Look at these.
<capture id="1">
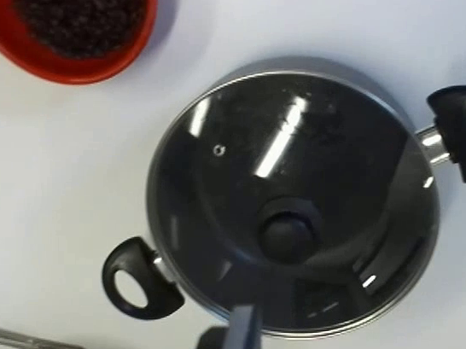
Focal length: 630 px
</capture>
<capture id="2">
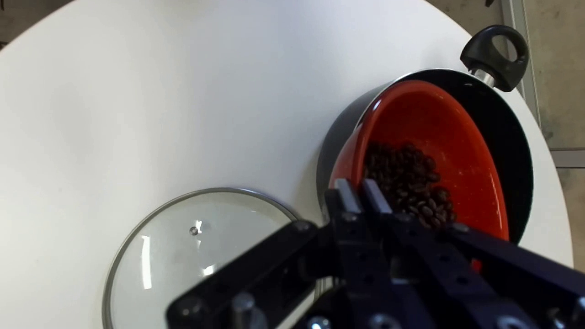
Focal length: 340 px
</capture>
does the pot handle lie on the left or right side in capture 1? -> left
